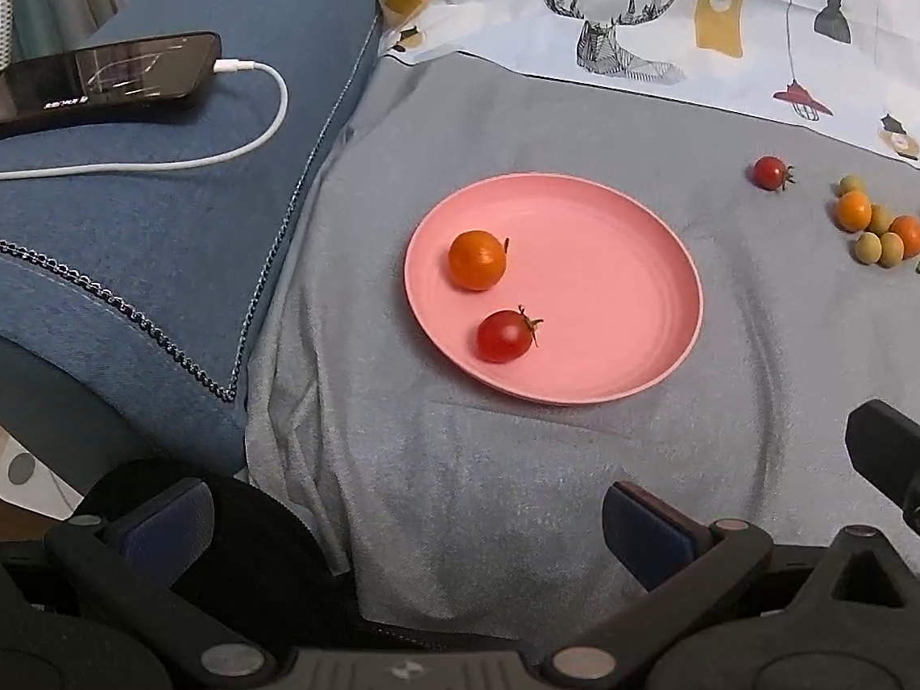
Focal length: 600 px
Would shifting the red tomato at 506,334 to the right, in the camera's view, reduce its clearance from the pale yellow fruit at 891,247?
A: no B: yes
B

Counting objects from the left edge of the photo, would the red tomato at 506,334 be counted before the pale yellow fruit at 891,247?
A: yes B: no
A

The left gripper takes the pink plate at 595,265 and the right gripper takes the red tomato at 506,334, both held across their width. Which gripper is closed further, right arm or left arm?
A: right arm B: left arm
A

